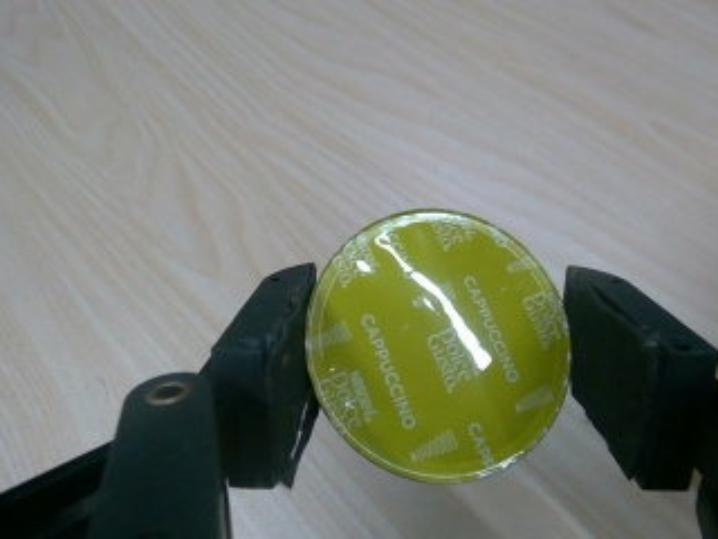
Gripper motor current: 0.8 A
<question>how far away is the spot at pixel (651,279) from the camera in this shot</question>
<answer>181 millimetres</answer>
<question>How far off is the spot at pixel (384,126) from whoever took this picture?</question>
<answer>238 millimetres</answer>
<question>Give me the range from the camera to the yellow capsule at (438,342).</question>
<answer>82 millimetres</answer>
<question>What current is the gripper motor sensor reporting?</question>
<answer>The gripper motor current is 0.8 A.</answer>
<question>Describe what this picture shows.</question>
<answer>A black two-jaw gripper holds a round, yellow-green cappuccino capsule above a light wood-grain surface.</answer>
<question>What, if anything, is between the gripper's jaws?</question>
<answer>A round coffee capsule with a shiny yellow-green lid is between the jaws.</answer>
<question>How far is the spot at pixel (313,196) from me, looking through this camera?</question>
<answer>224 millimetres</answer>
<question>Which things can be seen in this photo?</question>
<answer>A yellow-green coffee capsule, two black gripper jaws and a light wood-grain surface are in view.</answer>
